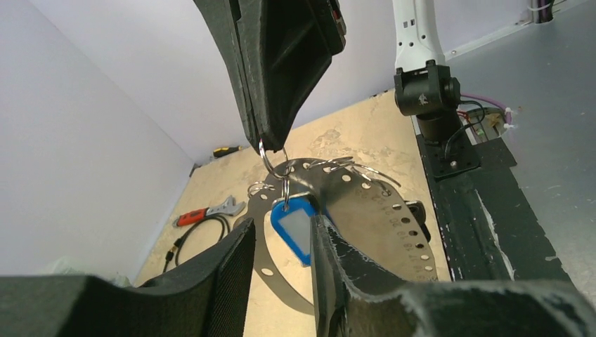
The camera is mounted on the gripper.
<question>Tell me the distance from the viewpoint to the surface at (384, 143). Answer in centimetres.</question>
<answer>61.9 centimetres.</answer>
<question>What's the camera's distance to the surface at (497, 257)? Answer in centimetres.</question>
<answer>35.8 centimetres.</answer>
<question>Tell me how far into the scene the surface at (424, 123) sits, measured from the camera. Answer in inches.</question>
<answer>19.5 inches.</answer>
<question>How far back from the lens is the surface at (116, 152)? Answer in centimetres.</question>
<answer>82.9 centimetres.</answer>
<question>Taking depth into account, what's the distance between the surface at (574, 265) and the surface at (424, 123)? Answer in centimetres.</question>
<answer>26.7 centimetres.</answer>
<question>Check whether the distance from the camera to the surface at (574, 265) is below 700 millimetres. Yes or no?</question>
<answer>Yes.</answer>
